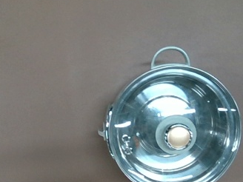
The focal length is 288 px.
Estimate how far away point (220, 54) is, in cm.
63.0
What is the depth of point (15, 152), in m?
0.683
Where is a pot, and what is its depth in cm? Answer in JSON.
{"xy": [173, 133], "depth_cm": 47.3}
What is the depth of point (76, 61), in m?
0.649
